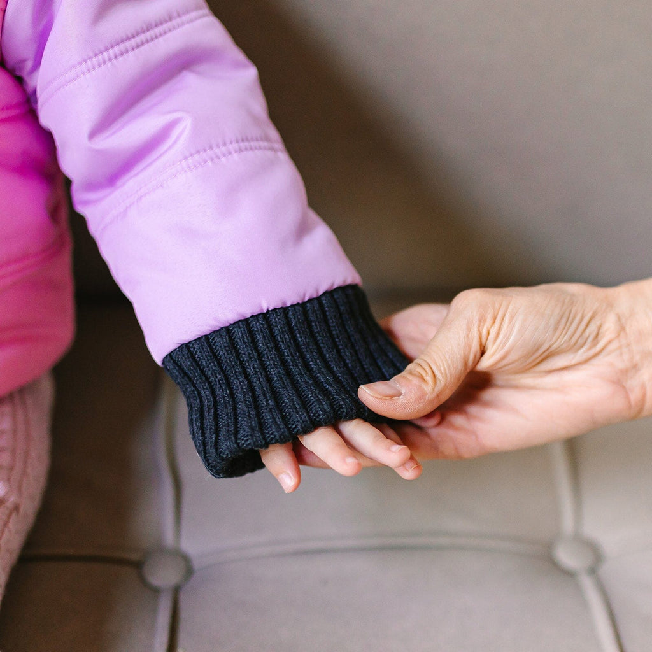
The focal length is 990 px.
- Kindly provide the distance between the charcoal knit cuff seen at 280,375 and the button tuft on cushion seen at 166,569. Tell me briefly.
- Somewhere around 11.9 centimetres.
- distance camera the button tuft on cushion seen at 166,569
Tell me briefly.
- Close to 48.3 centimetres.
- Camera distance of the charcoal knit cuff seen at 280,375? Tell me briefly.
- Roughly 44.3 centimetres.
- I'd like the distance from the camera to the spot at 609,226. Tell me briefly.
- 57.0 centimetres.
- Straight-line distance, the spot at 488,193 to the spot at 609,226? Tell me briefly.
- About 7.2 centimetres, straight-line.
